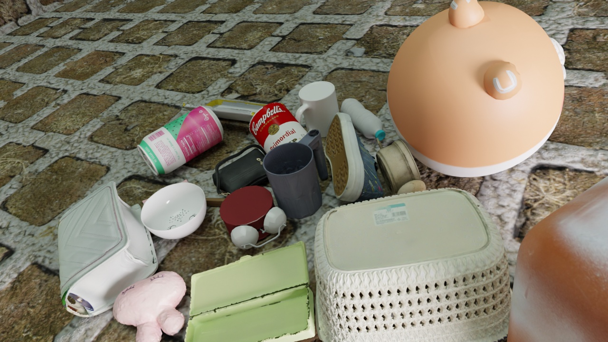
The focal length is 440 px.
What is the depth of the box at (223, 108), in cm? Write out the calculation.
Edge pixels: (183, 103), (255, 113)
True span ~ 16.8 cm
Apparent span = sqrt((255 - 183)**2 + (113 - 103)**2) = 73 px
Distance from the camera = focal length * true span / apparent span = 440 * 16.8 / 73 = 101.3 cm
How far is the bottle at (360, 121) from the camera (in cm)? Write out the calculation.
Edge pixels: (343, 100), (383, 138)
True span ~ 11.2 cm
Apparent span = sqrt((383 - 343)**2 + (138 - 100)**2) = 55 px
Distance from the camera = focal length * true span / apparent span = 440 * 11.2 / 55 = 89.6 cm
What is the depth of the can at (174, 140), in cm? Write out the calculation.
Edge pixels: (145, 162), (218, 117)
True span ~ 17.9 cm
Apparent span = sqrt((218 - 145)**2 + (162 - 117)**2) = 86 px
Distance from the camera = focal length * true span / apparent span = 440 * 17.9 / 86 = 91.6 cm
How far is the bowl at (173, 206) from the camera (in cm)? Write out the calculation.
Edge pixels: (140, 211), (206, 211)
True span ~ 11.6 cm
Apparent span = 206 - 140 = 66 px
Distance from the camera = focal length * true span / apparent span = 440 * 11.6 / 66 = 77.3 cm
